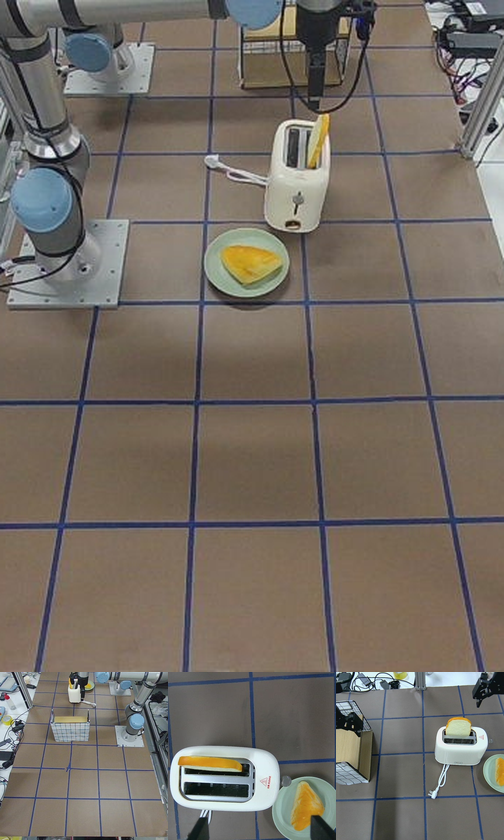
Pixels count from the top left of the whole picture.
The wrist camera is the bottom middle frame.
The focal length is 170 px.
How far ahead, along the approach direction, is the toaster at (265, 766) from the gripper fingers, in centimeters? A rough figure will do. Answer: 17 centimeters
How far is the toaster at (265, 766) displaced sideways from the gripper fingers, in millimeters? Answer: right by 25 millimeters
